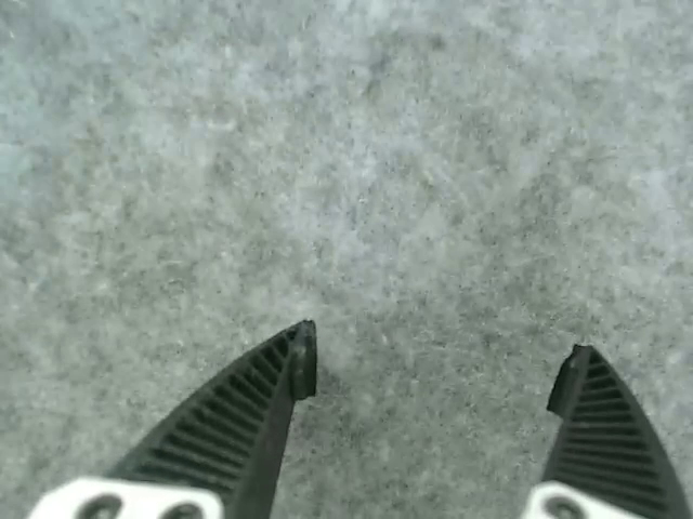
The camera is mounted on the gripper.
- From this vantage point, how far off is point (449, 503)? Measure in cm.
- Around 14.2 centimetres
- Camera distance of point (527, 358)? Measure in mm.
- Around 150 millimetres
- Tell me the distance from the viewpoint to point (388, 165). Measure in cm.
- Around 14.4 centimetres
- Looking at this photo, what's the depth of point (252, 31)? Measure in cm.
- Around 13.7 centimetres
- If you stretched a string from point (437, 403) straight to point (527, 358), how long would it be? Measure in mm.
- Around 32 millimetres
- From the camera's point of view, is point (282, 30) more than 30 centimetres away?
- No
